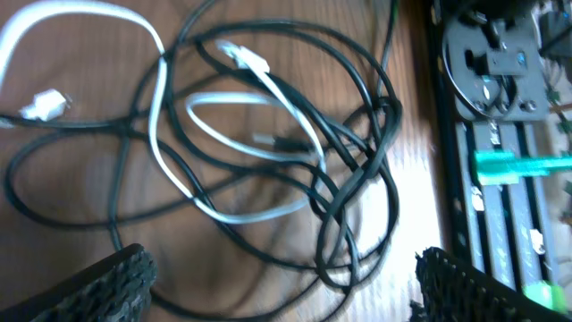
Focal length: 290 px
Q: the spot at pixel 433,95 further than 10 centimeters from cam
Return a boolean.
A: true
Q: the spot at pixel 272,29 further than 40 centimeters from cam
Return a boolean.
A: false
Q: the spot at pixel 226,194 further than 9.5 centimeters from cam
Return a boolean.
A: true
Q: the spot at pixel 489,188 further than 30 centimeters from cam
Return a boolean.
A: false
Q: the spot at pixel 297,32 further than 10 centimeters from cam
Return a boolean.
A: true
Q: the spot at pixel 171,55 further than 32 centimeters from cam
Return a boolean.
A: false
